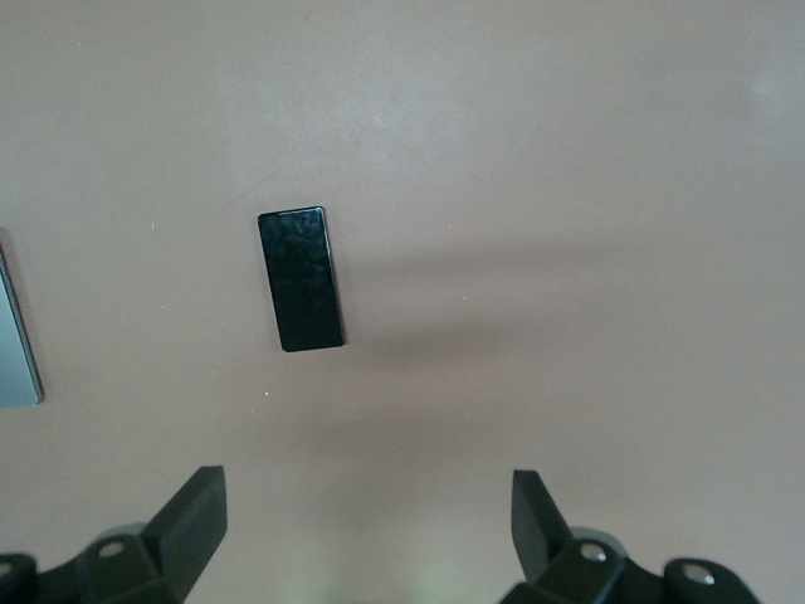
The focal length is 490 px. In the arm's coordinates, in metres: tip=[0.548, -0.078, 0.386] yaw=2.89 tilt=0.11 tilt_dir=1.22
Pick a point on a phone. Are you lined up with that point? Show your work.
Phone: at (294, 233)
Spot straight below the gripper: (395, 280)
Gap right in the picture ≈ -0.108 m
Gap up in the picture ≈ 0.054 m
Picture right, in the arm's axes = (cos(yaw), sin(yaw)) = (cos(2.89), sin(2.89)) = (-0.969, 0.249)
Picture up, in the arm's axes = (-sin(yaw), cos(yaw)) = (-0.249, -0.969)
Move = gap right * picture right + gap up * picture up = -0.108 * (-0.969, 0.249) + 0.054 * (-0.249, -0.969) = (0.091, -0.079) m
Goal = tip + move = (0.548, -0.078) + (0.091, -0.079) = (0.639, -0.157) m
Distance to move = sqrt(0.091^2 + (-0.079)^2) = 0.121 m
Lined up (within 0.02 m)? 0.121 >= 0.02, so no
